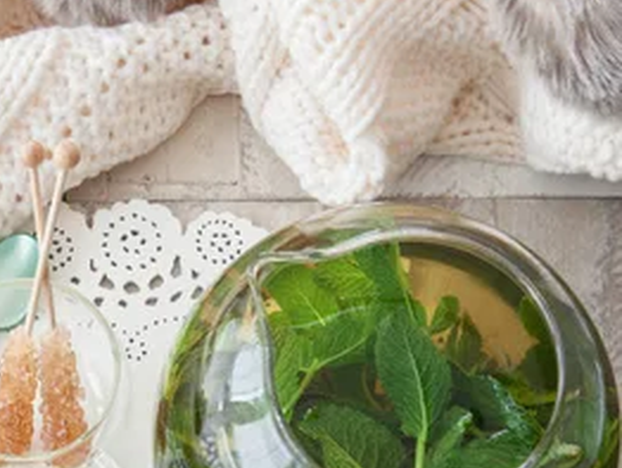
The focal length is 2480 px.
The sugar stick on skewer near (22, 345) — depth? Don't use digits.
nine hundred seventy-one millimetres
